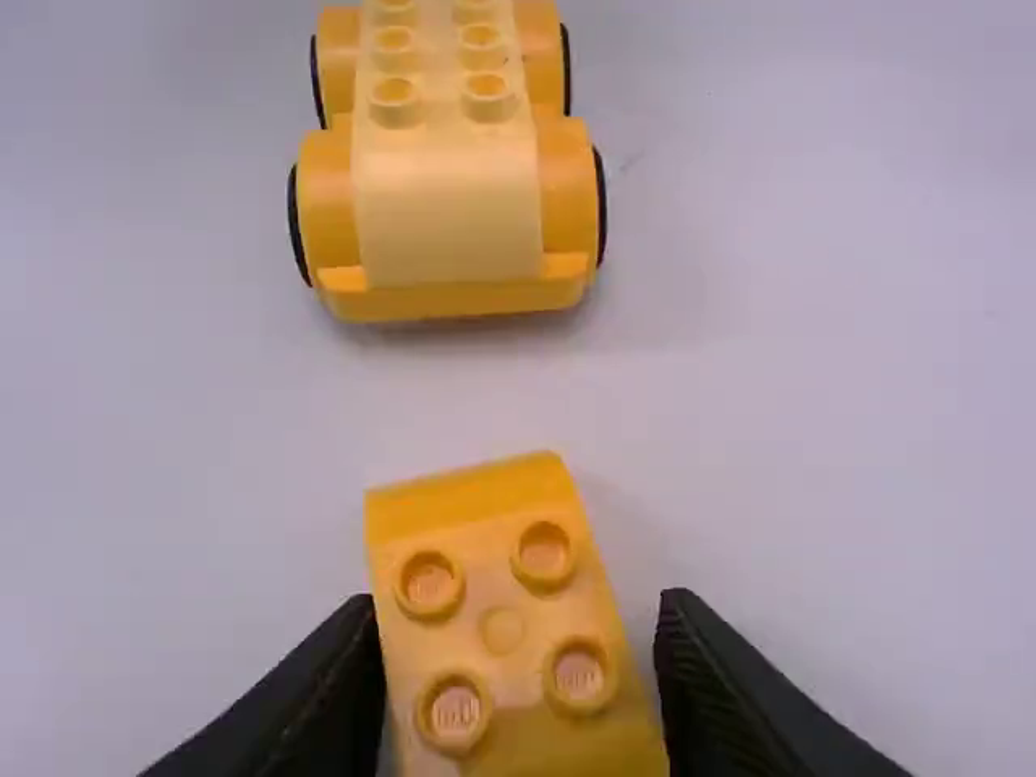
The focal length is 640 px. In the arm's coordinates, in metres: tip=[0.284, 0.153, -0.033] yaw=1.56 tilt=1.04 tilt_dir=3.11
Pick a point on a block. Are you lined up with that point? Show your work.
Block: at (504, 633)
Where the gripper would land if lowered straight down: (524, 628)
Offset right in the image ≈ -0.003 m
Offset up in the image ≈ -0.003 m
Image right, in the arm's axes = (cos(yaw), sin(yaw)) = (cos(1.56), sin(1.56)) = (0.011, 1.000)
Image up, in the arm's axes = (-sin(yaw), cos(yaw)) = (-1.000, 0.011)
Move = offset right × image right + offset up × image up = -0.003 × (0.011, 1.000) + (-0.003) × (-1.000, 0.011) = (0.003, -0.003) m
Goal = tip + move = (0.284, 0.153) + (0.003, -0.003) = (0.287, 0.150) m
Length of the move = √(0.003² + (-0.003)²) = 0.004 m
Lined up (within 0.02 m)? 0.004 < 0.02, so yes
